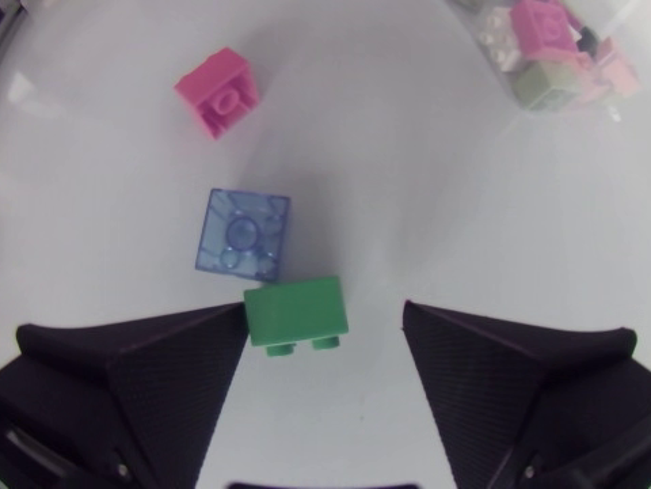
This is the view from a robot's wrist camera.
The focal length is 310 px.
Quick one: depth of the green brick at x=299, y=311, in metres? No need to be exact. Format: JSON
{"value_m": 0.10}
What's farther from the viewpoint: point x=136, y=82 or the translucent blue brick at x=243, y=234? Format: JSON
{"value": "point x=136, y=82"}
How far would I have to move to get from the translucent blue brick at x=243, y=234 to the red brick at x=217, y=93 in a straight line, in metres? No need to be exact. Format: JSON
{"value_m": 0.07}
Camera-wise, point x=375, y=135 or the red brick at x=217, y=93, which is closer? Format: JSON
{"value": "red brick at x=217, y=93"}
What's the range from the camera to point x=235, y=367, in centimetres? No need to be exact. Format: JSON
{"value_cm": 10}
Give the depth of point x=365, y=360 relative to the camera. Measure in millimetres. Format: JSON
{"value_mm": 124}
